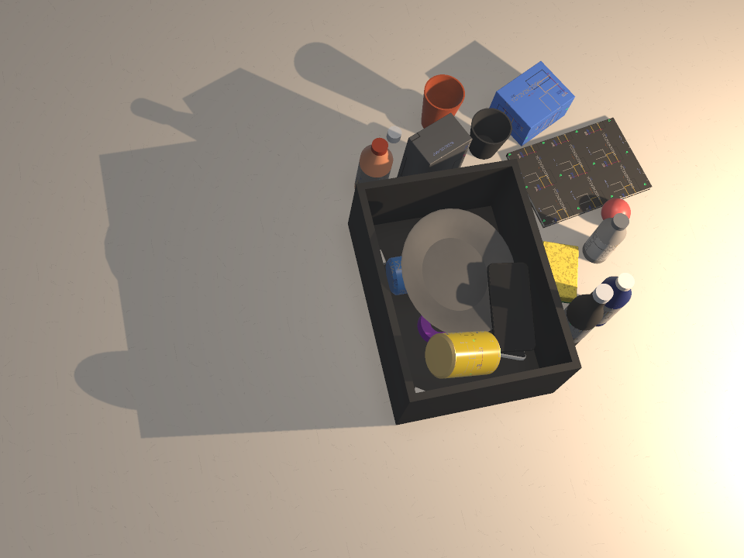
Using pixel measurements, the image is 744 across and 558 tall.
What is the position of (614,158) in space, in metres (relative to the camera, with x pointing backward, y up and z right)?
(-1.955, 0.245, 0.491)

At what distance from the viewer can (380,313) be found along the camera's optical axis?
1.67 m

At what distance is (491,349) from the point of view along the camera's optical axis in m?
1.59

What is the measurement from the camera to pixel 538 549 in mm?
1667

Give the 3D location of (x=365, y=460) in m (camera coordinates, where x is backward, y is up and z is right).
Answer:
(-1.689, -0.319, -0.012)

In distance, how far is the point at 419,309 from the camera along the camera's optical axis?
1.62m

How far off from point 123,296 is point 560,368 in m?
0.79

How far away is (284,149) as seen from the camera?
1892mm

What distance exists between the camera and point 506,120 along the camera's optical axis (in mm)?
1882

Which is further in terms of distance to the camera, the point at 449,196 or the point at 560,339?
the point at 449,196

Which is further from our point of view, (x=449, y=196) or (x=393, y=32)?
(x=393, y=32)

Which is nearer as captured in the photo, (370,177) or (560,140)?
(370,177)

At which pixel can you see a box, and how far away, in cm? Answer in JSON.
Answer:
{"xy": [435, 148], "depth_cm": 174.0}

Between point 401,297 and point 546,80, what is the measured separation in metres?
0.54

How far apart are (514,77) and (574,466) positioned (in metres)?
0.81

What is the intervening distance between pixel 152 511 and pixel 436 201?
29.62 inches

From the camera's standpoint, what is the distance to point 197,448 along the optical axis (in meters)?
1.67

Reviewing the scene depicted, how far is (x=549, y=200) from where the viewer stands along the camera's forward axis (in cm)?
190.3
